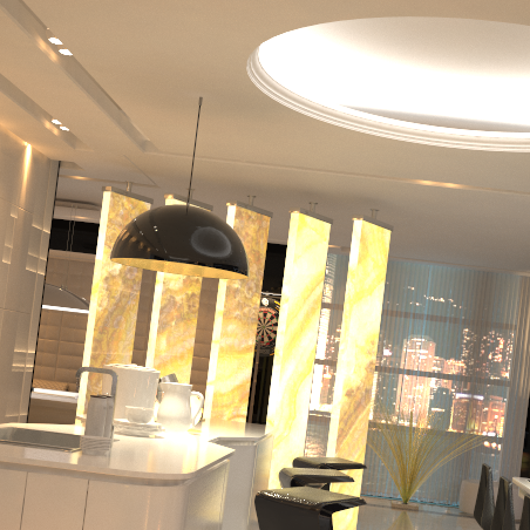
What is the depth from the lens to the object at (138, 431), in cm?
496.7
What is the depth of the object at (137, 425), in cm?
496.7
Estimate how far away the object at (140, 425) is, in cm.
496.7
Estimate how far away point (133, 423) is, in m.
4.96
